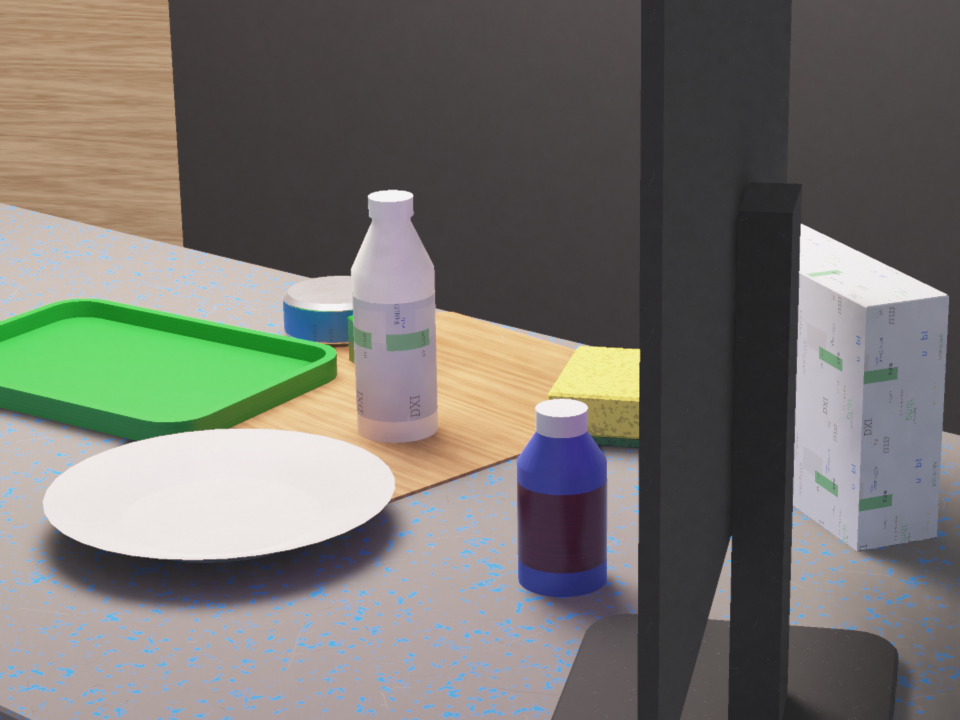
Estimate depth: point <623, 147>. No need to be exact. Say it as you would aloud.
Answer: Two hundred nine centimetres.
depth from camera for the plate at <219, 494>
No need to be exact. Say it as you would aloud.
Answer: One hundred forty-four centimetres.
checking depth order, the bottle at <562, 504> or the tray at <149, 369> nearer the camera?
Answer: The bottle.
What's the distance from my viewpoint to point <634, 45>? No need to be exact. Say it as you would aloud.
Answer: Two hundred six centimetres.
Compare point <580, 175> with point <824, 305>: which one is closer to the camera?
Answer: Point <824, 305>.
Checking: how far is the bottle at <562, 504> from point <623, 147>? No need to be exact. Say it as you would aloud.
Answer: Eighty-six centimetres.
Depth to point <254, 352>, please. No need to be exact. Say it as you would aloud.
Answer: One hundred seventy-two centimetres.
